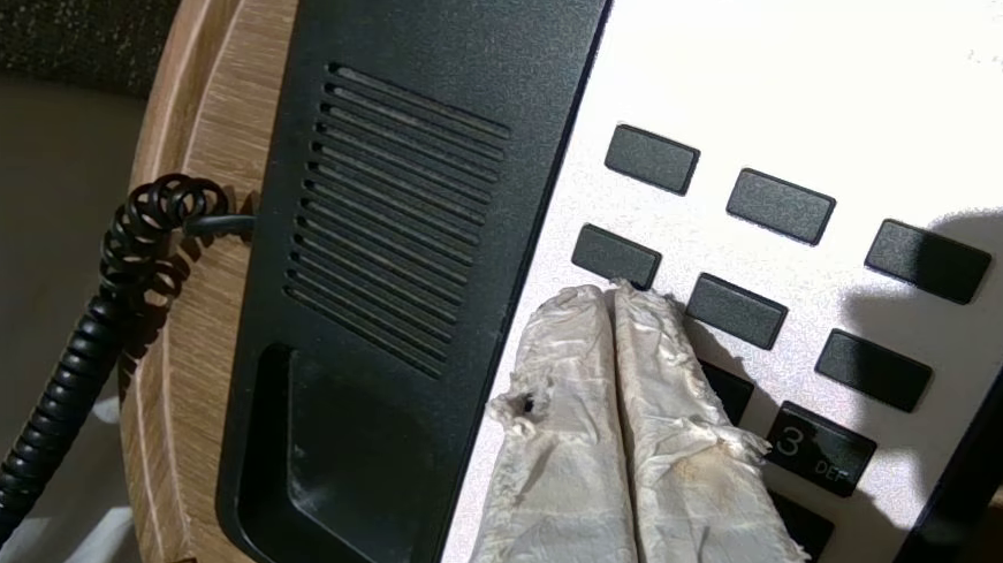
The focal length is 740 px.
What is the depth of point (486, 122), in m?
0.13
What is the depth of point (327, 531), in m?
0.18
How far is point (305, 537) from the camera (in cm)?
18.2
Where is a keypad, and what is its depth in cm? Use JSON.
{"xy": [782, 208], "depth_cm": 11.0}
